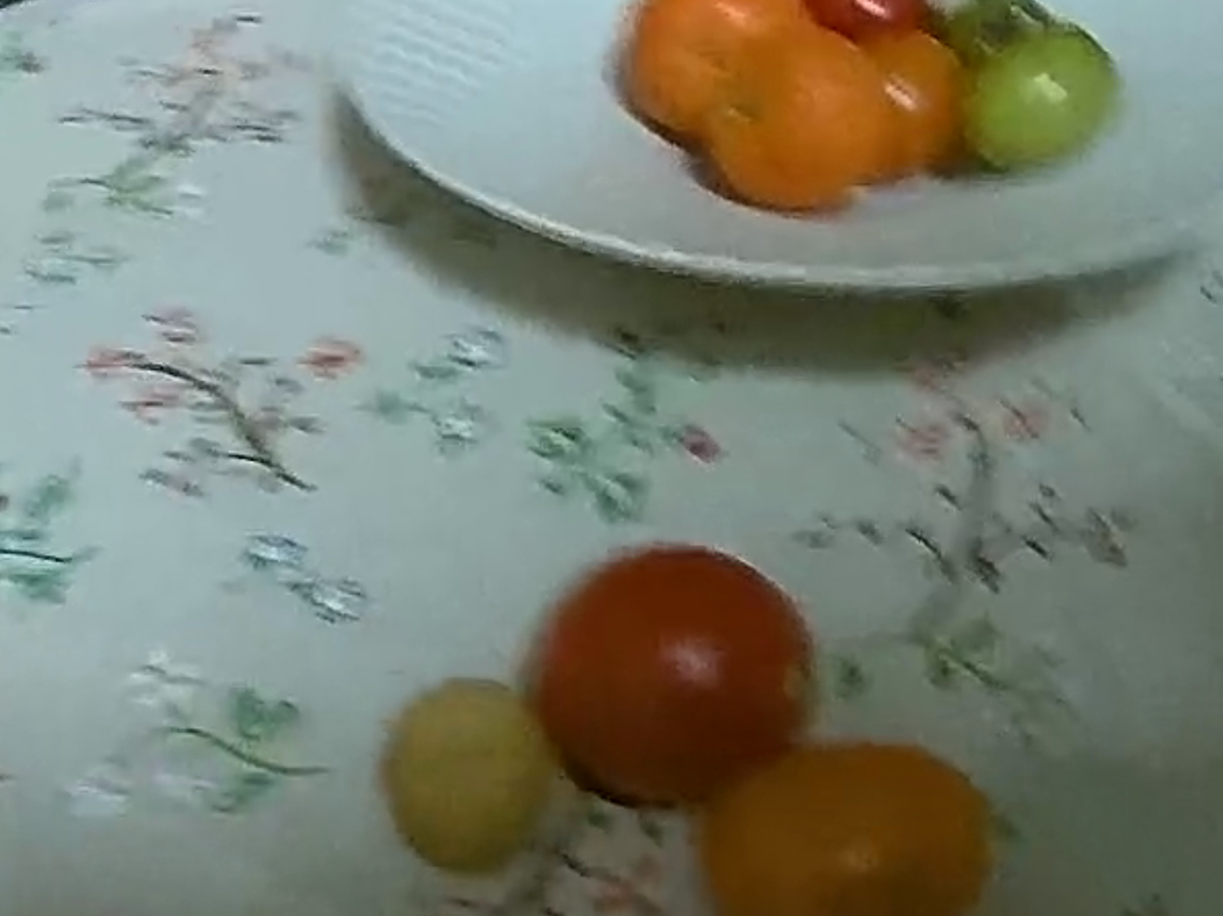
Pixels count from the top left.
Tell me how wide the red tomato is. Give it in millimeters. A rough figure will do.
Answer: 39
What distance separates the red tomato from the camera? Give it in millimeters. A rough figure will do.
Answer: 206
